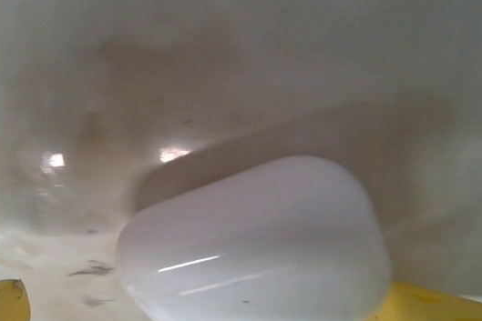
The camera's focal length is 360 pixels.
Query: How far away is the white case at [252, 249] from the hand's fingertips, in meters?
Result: 0.025 meters
